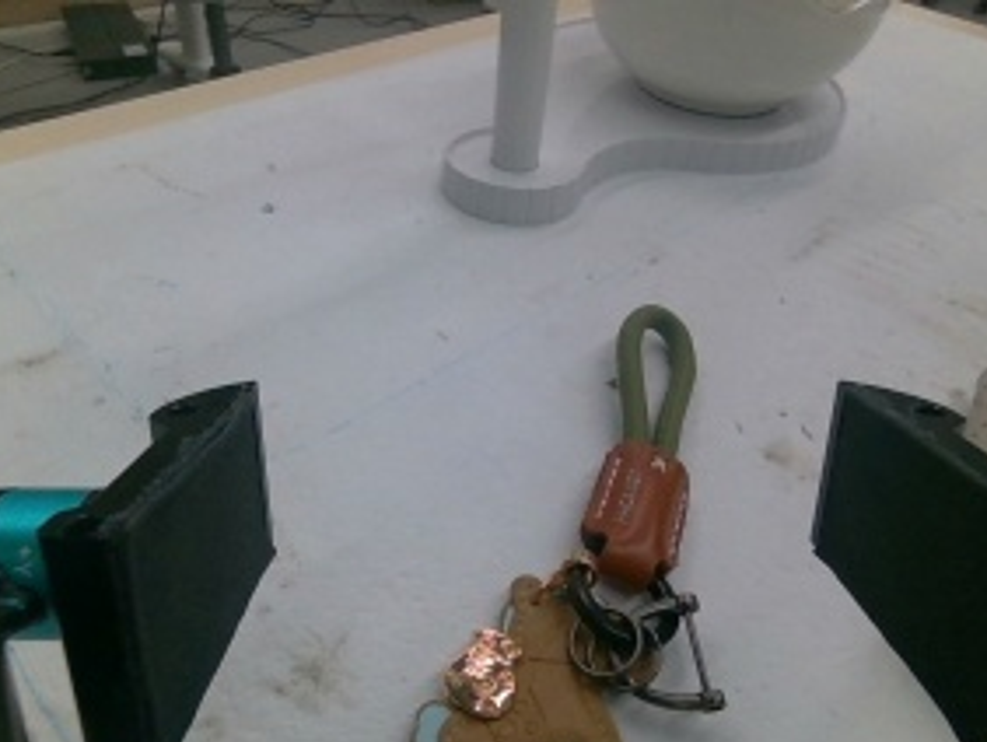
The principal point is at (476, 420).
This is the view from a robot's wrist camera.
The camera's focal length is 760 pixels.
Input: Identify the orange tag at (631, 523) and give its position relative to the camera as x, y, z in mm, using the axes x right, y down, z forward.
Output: 37, 25, 183
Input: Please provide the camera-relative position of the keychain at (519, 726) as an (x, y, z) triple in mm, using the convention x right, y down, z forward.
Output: 9, 62, 153
